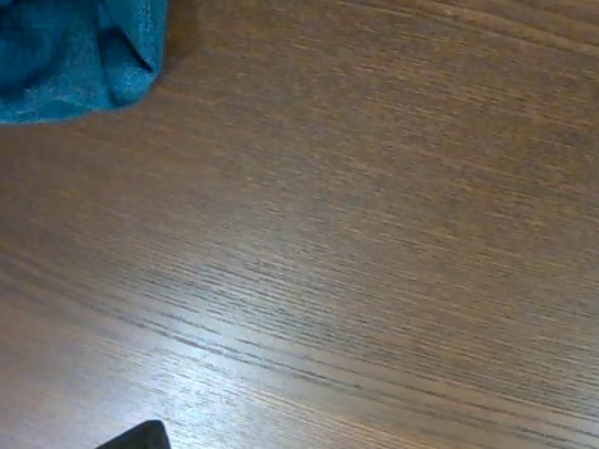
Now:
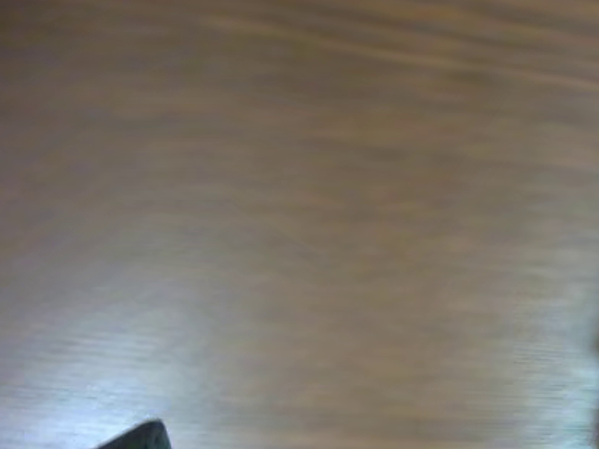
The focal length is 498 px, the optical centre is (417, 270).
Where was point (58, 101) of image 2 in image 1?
[312, 65]
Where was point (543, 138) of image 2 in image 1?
out of view
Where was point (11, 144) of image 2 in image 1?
[269, 95]
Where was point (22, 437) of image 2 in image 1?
[217, 335]
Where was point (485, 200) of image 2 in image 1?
out of view
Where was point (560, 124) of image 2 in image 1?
out of view
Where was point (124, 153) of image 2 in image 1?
[353, 112]
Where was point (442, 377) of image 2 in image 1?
[581, 353]
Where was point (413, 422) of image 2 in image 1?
[544, 389]
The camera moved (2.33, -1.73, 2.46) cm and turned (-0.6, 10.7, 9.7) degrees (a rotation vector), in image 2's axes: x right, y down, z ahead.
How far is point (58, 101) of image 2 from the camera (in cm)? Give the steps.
In image 1: (312, 65)
Lens distortion: small
With the camera's turn undone = (312, 65) rotated by (0.6, -10.7, -9.7) degrees = (172, 75)
Disparity in x = 172 - 58 = 114 px
Pixels from centre = 172 - 417 = -245 px
Depth = (focal length * move right - pixels from centre * move ahead) / disparity = (498 * 2.33 - (-245) * 2.46) / 114 = (1160.34 - (-602.7)) / 114 = 1763.04 / 114 = 15.5 cm
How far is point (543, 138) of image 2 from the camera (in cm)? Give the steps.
In image 1: out of view, so can't triangulate
Depth by eye ~ 15.5 cm
